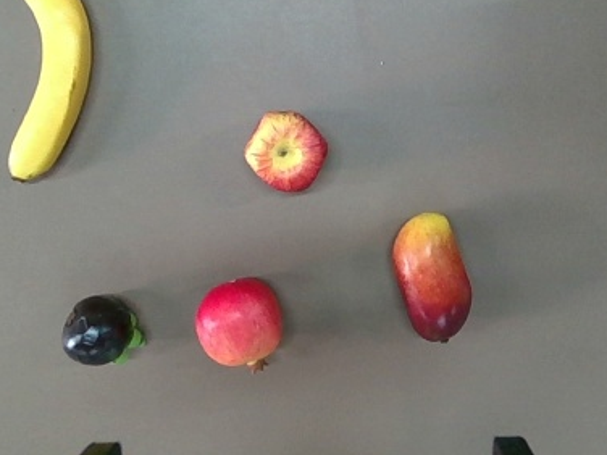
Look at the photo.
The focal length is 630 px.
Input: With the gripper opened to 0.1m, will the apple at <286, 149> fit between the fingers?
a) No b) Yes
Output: b
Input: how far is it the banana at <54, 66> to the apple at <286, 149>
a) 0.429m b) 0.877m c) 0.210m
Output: c
